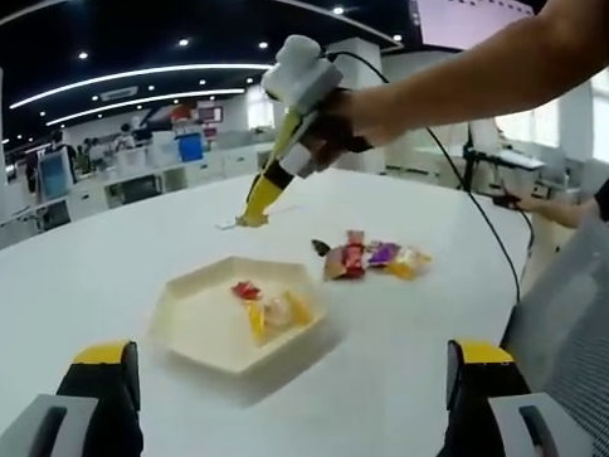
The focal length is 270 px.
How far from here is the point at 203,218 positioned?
70.0 cm

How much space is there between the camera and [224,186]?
106.7 centimetres

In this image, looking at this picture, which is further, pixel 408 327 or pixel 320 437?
pixel 408 327

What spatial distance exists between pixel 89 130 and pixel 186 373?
7.461 meters

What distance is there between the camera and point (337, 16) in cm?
303.7

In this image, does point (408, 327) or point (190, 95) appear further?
point (190, 95)

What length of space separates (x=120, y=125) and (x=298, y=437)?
735.6cm

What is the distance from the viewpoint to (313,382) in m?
0.224

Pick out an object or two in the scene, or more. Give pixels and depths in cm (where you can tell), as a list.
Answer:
- tray [196,325]: 29.2 cm
- tabletop [30,297]

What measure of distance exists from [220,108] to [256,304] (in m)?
6.217

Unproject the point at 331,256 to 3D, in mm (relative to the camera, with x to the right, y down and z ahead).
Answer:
(44, 45, 429)

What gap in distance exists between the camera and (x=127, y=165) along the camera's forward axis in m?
1.951

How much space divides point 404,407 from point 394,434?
3.1 centimetres

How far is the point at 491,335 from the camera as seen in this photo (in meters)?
0.246

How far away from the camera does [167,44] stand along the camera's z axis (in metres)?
3.327

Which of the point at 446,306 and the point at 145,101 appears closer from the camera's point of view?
the point at 446,306

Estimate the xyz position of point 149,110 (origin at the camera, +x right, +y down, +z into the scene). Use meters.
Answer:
(-3.937, -3.088, 5.494)

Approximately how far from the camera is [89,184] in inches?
70.99
